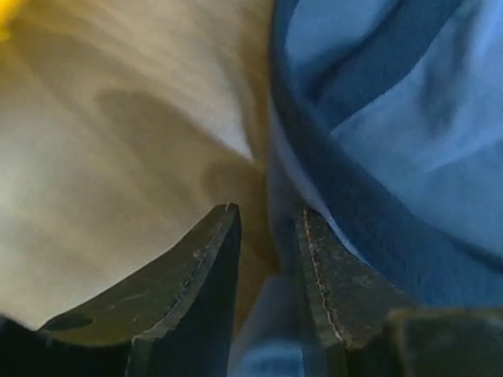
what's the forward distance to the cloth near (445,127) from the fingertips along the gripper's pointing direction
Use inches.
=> 1.0
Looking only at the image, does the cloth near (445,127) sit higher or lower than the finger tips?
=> higher
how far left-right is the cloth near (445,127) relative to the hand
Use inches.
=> right: 2.0
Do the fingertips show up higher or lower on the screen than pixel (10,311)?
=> higher
